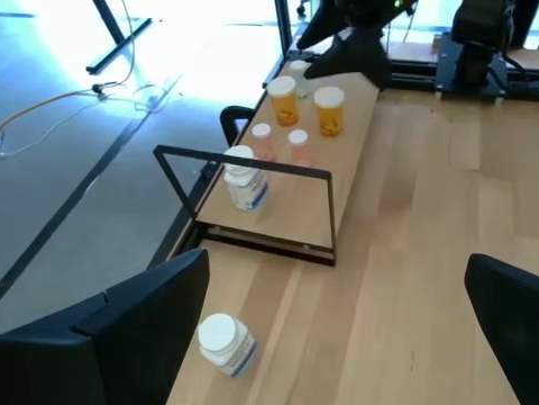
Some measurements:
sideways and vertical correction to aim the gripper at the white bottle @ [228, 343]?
87 mm to the left, 196 mm down
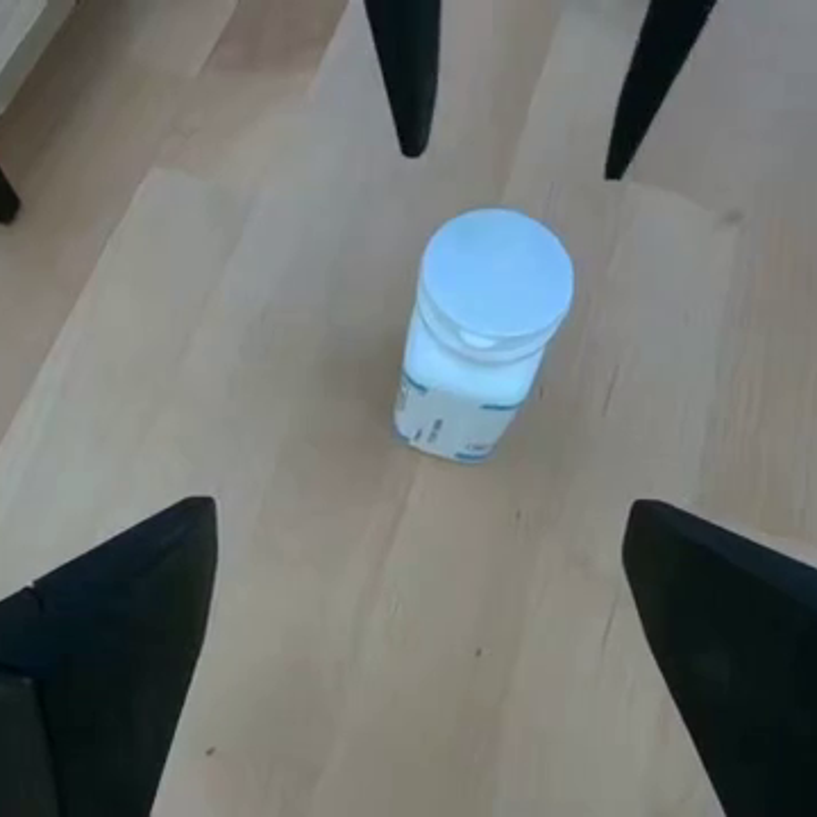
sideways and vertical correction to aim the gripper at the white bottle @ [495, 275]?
26 mm to the right, 25 mm up
